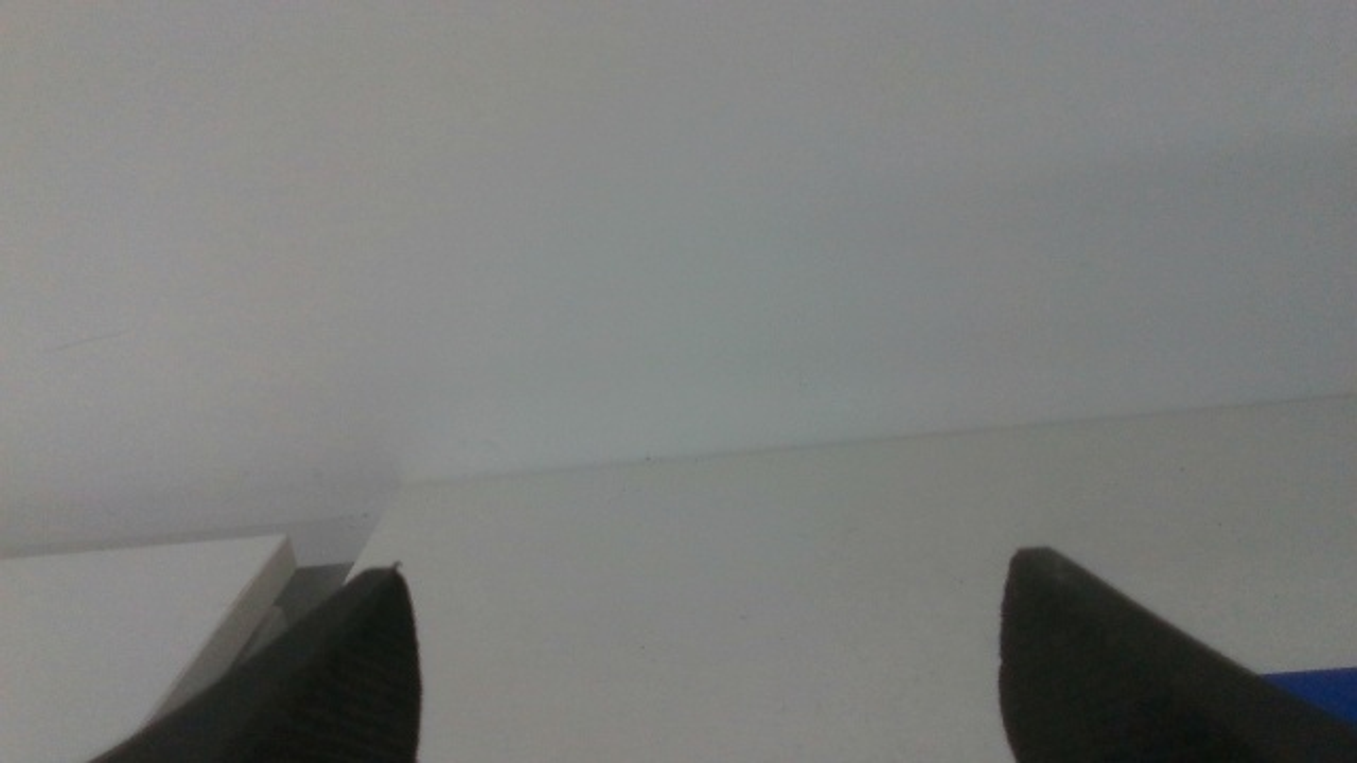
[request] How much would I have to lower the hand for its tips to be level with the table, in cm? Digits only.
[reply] 21.1
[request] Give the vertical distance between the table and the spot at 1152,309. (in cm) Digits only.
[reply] 7.2
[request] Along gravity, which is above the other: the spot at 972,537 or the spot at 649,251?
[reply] spot at 649,251
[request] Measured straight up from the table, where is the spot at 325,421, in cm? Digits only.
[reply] 5.3
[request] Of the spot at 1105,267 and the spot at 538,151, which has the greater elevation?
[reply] spot at 538,151
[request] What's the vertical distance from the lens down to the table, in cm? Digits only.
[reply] 28.0
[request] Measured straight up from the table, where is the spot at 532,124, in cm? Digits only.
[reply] 23.2
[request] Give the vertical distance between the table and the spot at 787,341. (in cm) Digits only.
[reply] 7.6
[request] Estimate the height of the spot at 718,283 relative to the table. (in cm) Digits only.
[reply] 12.1
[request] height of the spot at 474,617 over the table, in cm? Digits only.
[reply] 0.0
